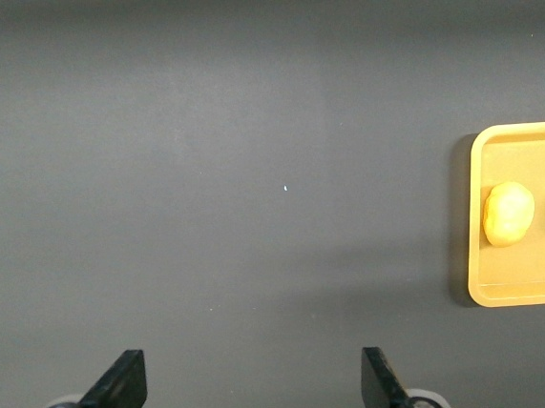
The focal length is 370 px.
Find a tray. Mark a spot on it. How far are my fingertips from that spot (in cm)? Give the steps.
Where the fingertips would meet: at (254, 372), depth ~ 16.4 cm
Tray: at (536, 271), depth ~ 55.1 cm
Ahead = object depth - fingertip depth = 55.1 - 16.4 = 38.7 cm
Right of the fingertips ~ 40.0 cm
Down from the fingertips ~ -0.5 cm
Distance = sqrt(ahead**2 + right**2 + down**2) = sqrt(38.7**2 + 40.0**2 + (-0.5)**2) = 55.7 cm
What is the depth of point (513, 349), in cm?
57.5
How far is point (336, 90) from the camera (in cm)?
51.6
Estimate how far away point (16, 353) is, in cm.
57.8
